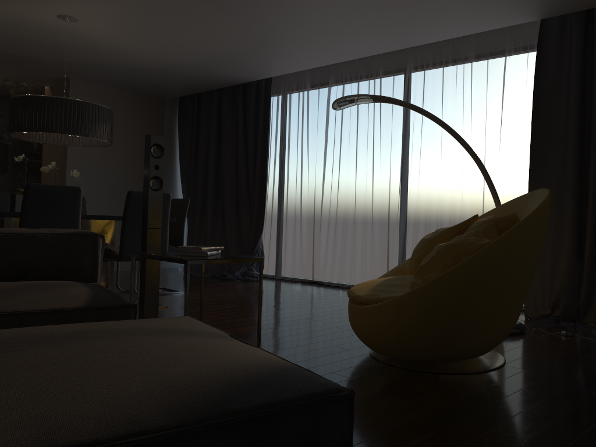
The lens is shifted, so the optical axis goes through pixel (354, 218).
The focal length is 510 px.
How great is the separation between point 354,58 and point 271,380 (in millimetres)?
4708

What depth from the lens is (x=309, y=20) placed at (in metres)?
4.42

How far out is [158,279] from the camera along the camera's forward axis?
3.20 m

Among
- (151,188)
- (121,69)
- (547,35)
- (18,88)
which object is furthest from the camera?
(18,88)

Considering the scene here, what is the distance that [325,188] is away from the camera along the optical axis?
6.18m

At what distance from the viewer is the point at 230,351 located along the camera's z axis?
52.9 inches

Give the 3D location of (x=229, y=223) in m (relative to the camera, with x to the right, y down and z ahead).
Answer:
(-1.70, 0.07, 6.98)

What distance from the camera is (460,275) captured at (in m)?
2.29

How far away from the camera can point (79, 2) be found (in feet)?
13.8

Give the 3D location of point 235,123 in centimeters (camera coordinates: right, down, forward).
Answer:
(-164, -131, 706)

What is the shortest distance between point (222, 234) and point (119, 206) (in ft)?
4.85

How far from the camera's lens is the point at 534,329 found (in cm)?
381

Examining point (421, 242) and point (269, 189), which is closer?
point (421, 242)

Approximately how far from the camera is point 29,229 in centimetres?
271

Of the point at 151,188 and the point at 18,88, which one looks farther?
the point at 18,88

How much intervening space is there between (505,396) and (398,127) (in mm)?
3766

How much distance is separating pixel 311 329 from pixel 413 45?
9.58 ft

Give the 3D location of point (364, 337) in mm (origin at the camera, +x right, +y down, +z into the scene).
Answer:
(50, 616, 2640)

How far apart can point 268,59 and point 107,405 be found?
16.5 feet

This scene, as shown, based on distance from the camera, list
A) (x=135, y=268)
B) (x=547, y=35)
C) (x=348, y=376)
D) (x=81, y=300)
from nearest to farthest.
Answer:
(x=81, y=300)
(x=348, y=376)
(x=547, y=35)
(x=135, y=268)

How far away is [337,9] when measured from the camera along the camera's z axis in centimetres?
417

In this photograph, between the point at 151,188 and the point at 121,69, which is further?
the point at 121,69

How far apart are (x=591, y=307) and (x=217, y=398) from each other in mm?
3889
